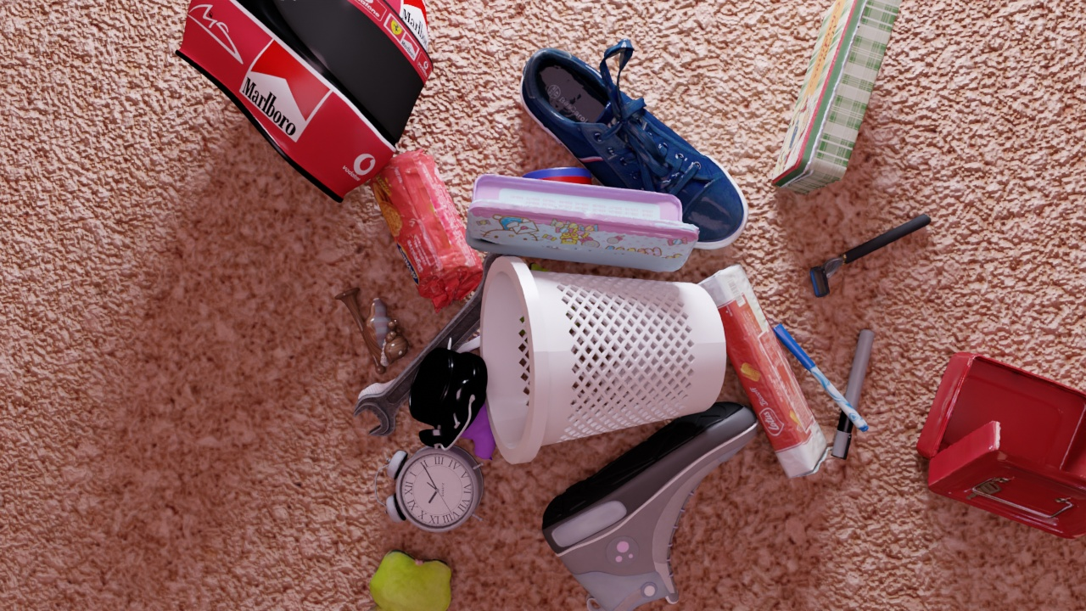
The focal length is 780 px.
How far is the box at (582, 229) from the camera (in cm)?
73.8
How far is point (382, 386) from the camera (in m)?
0.865
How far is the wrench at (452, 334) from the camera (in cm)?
84.3
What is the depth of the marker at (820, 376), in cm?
83.0
